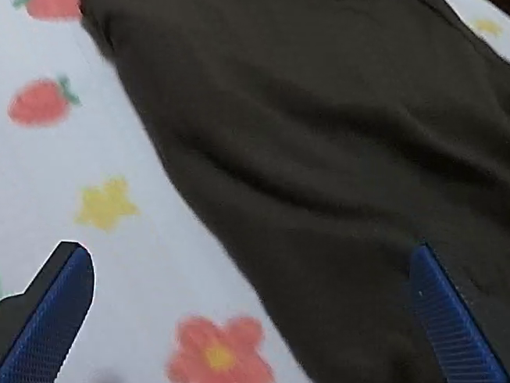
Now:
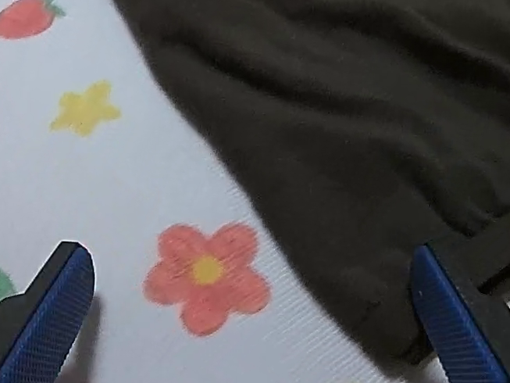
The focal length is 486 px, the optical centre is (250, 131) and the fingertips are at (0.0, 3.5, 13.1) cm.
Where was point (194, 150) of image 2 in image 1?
[206, 248]
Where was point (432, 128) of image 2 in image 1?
[420, 227]
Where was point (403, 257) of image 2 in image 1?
[393, 340]
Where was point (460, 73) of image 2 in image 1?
[447, 172]
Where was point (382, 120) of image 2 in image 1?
[375, 222]
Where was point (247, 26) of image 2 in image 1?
[254, 128]
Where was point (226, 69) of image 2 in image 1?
[235, 174]
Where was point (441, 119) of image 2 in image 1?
[428, 219]
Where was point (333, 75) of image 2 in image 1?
[334, 181]
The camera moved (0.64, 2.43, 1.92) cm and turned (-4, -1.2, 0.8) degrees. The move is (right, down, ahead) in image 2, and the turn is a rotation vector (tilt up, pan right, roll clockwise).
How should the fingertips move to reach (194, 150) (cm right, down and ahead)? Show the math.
Same point in image 1: (206, 248)
Lens distortion: small
Without the rotation = (206, 248) rotated by (4, 1.2, -0.8) degrees = (218, 213)
Disparity in y = 213 - 150 = 63 px
Pixels from centre = 213 - 131 = 82 px
Depth = (focal length · move down - pixels from centre · move ahead) / disparity = (486 · 2.43 - 82 · 1.92) / 63 = (1180.98 - 157.44) / 63 = 1023.54 / 63 = 16.2 cm
Right of the camera = (x - centre x) · depth / focal length = (194 - 250) · 16.2 / 486 = -1.9 cm
Down from the camera = (y - centre y) · depth / focal length = (150 - 131) · 16.2 / 486 = 0.6 cm
Offset = (right, down, depth) - fingertips = (-1.9, 0.6, 16.2) - (0.0, 3.5, 13.1) = (-1.9, -2.9, 3.1) cm
Between the fingers? no
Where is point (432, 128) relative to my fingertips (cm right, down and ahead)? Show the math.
Same point in image 1: (420, 227)
Lens distortion: too large to triangulate
Estimated depth ≈ 15.4 cm
Right of the camera ≈ 6.1 cm
Down from the camera ≈ -0.1 cm
Offset = (right, down, depth) - fingertips = (6.1, -0.1, 15.4) - (0.0, 3.5, 13.1) = (6.1, -3.6, 2.3) cm
Between the fingers? no
